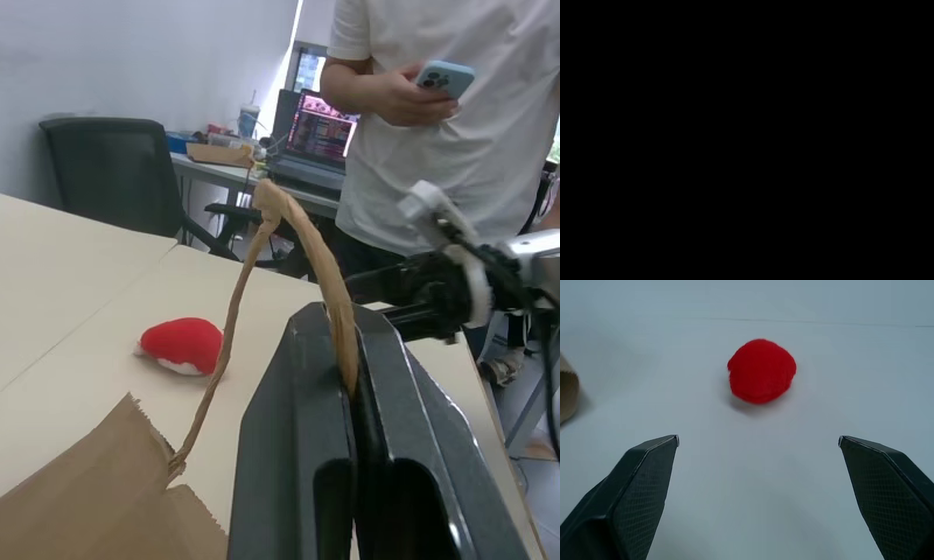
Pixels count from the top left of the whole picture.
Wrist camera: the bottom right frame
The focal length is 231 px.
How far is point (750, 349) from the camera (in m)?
0.205
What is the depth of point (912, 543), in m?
0.060
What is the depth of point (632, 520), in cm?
6.0
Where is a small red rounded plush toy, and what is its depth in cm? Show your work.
Position in the image: (763, 370)
Endpoints: (732, 355), (787, 389)
Span in the image = sqrt((787 - 732)^2 + (389 - 355)^2) = 65 px
Physical span ≈ 5.9 cm
Depth = focal length * physical span / span in the image = 231 * 5.9 / 65 = 21.0 cm
